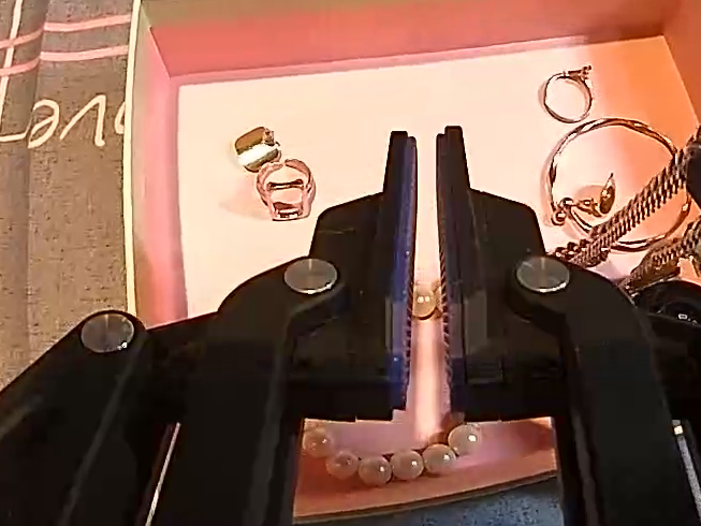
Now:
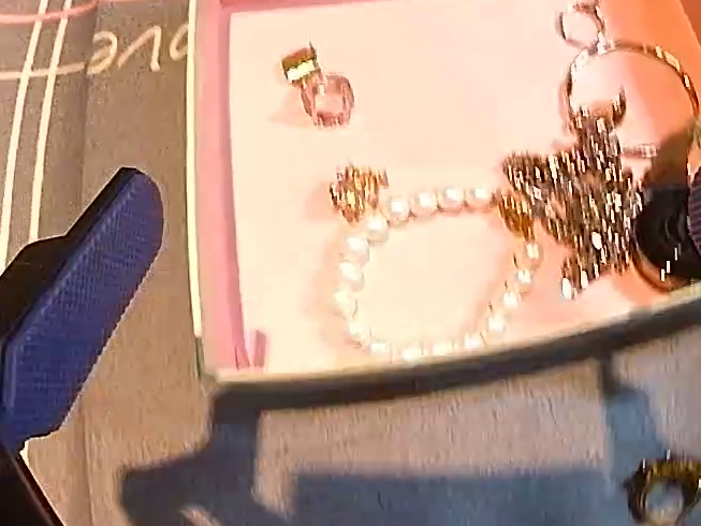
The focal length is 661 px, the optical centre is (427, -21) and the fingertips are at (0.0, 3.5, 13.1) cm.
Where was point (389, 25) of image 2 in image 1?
[353, 97]
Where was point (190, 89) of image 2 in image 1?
[128, 184]
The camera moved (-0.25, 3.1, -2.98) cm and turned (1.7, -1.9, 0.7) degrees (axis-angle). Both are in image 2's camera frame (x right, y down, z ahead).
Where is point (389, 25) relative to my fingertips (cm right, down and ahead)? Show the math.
Same point in image 1: (353, 97)
Lens distortion: small
With the camera's turn undone = (353, 97) rotated by (-1.7, 1.9, -0.7) degrees = (376, 118)
Disparity in y = 118 - 25 = 93 px
Pixels from centre = 118 - (-21) = 139 px
Depth = (focal length * move down - pixels from centre * move ahead) / disparity = (661 * 3.1 - 139 * (-2.98)) / 93 = (2049.1 - (-414.22)) / 93 = 2463.32 / 93 = 26.5 cm
Right of the camera = (x - centre x) * depth / focal length = (389 - 427) * 26.5 / 661 = -1.5 cm
Down from the camera = (y - centre y) * depth / focal length = (25 - (-21)) * 26.5 / 661 = 1.8 cm
From the fingertips = (right, down, depth) - fingertips = (-1.5, 1.8, 26.5) - (0.0, 3.5, 13.1) = (-1.5, -1.7, 13.4) cm
Would closing now pinch that exact spot? no
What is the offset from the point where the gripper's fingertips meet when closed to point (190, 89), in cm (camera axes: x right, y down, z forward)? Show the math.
Same point in image 1: (128, 184)
Lens distortion: too large to triangulate
Estimated depth: about 17.8 cm
Right of the camera: about -6.8 cm
Down from the camera: about 3.1 cm
From the fingertips = (right, down, depth) - fingertips = (-6.8, 3.1, 17.8) - (0.0, 3.5, 13.1) = (-6.8, -0.4, 4.7) cm
Would closing now pinch that exact spot? no
